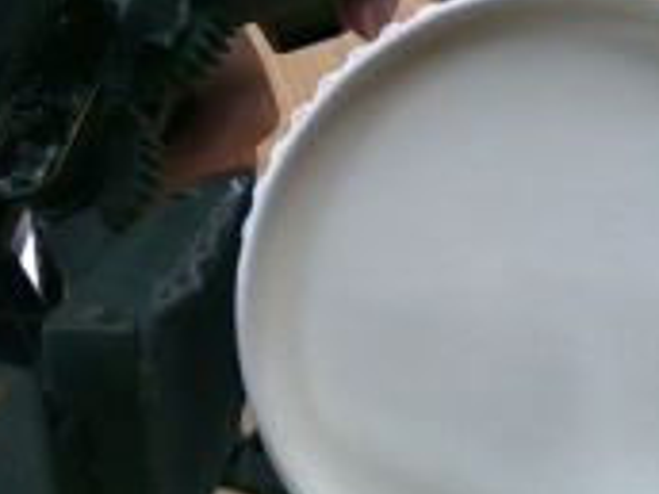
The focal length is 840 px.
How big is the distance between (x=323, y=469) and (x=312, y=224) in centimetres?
2.1

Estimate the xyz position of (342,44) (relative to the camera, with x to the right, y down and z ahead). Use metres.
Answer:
(0.007, -0.094, 0.382)

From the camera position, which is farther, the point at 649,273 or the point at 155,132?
the point at 155,132

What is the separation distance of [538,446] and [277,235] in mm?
29

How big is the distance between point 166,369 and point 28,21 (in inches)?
3.52

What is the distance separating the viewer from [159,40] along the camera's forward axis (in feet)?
0.476

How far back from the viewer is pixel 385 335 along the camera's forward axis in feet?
0.245

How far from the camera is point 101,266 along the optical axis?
3.19 inches

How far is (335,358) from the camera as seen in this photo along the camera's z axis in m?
0.076

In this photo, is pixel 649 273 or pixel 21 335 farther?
pixel 21 335

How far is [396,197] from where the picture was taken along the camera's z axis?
7.4 centimetres

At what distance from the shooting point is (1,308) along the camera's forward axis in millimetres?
146

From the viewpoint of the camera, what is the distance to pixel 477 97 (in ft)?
0.236

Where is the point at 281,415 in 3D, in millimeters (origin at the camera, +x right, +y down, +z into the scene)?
(-4, 15, 76)

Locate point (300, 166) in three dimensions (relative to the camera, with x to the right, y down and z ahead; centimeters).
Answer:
(-0.2, -0.7, 7.5)

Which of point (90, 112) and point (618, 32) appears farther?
point (90, 112)

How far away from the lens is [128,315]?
72mm

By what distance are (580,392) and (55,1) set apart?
11.3 centimetres

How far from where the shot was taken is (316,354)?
0.076m

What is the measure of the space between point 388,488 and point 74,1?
10.7 centimetres
